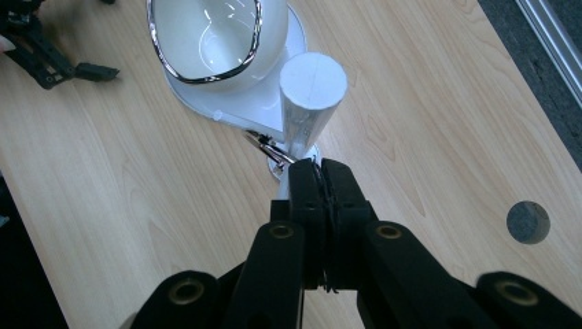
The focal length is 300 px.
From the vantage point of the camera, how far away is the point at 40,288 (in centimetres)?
32.9

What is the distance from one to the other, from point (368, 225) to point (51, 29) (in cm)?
44.5

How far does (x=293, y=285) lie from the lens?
0.179ft

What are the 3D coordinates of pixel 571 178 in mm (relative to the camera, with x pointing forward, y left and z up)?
(345, -327, -17)

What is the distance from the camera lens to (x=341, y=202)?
81 millimetres

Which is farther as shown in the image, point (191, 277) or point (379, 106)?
point (379, 106)

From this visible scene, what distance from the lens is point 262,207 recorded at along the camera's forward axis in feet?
1.107

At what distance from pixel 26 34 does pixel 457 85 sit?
454 millimetres

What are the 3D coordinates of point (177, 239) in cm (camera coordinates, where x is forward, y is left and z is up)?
(33.2, 12.6, -8.4)

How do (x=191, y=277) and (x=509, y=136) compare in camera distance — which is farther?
(x=509, y=136)

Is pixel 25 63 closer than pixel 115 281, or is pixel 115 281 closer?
pixel 25 63

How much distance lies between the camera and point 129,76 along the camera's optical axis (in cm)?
34.9

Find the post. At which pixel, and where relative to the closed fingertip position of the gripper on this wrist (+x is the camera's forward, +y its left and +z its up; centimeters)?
(312,96), offset (-3.0, 0.3, 2.5)

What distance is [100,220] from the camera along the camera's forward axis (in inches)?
13.10

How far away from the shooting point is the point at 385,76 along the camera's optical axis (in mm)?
351

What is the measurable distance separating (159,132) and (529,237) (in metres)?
0.445

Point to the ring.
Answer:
[264, 147]

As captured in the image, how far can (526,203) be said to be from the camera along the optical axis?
34.5cm

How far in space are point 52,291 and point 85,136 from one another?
17.6 centimetres
